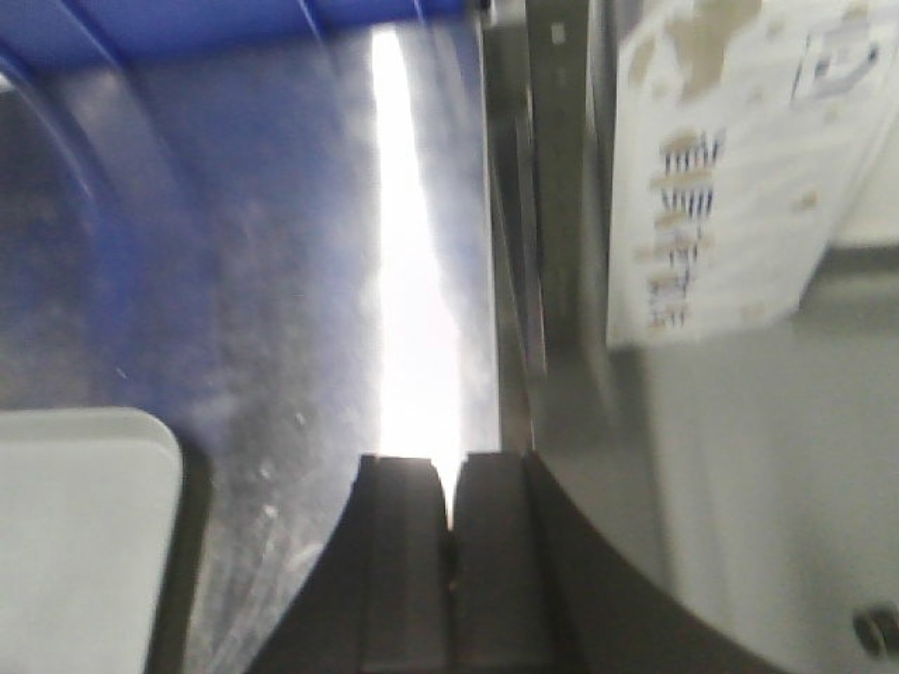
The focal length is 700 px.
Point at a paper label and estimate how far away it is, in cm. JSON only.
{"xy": [731, 169], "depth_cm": 79.9}
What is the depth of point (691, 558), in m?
0.993
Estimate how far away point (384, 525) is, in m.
0.092
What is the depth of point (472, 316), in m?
0.309
